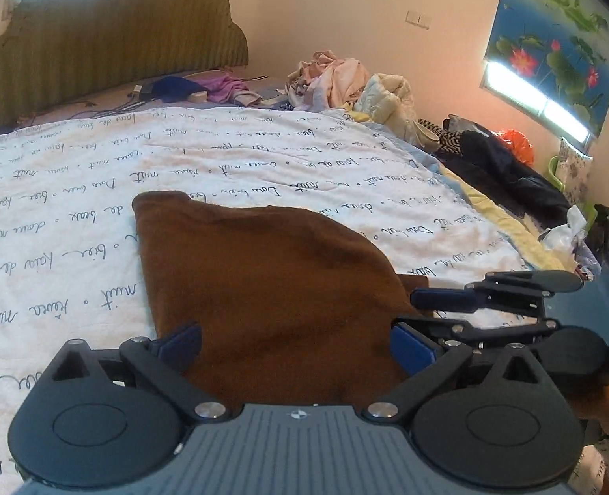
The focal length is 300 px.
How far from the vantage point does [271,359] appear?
18.3cm

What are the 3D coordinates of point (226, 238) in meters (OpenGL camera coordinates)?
(-0.072, 0.009, -0.270)

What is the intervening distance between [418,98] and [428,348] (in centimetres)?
218.1

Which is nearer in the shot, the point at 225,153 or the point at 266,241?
the point at 266,241

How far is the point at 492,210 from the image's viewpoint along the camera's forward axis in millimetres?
543

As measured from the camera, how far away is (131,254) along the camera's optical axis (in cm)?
24.9

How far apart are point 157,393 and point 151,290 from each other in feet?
0.536

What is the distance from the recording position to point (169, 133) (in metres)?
0.449

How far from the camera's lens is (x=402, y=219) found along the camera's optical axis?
40.6cm

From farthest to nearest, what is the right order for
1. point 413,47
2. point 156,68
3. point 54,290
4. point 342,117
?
point 413,47 > point 156,68 > point 342,117 > point 54,290

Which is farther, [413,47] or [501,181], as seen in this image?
[413,47]

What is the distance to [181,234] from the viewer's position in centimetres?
25.7

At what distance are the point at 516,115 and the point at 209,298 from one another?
241.5cm

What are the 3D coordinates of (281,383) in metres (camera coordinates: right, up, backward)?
(-0.014, -0.085, -0.172)

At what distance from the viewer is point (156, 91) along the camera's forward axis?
2.705 feet

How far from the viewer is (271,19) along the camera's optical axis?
5.661 feet

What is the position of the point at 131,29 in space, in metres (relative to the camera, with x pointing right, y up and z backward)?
(-0.725, 0.941, -0.835)

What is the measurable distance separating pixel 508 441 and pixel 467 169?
0.796 metres

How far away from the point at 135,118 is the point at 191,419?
0.570 meters

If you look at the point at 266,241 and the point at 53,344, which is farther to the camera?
the point at 266,241

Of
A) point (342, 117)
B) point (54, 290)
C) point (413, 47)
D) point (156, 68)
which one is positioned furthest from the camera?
point (413, 47)

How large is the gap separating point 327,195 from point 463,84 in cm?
199.0

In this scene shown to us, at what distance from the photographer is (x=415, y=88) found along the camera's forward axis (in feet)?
5.844
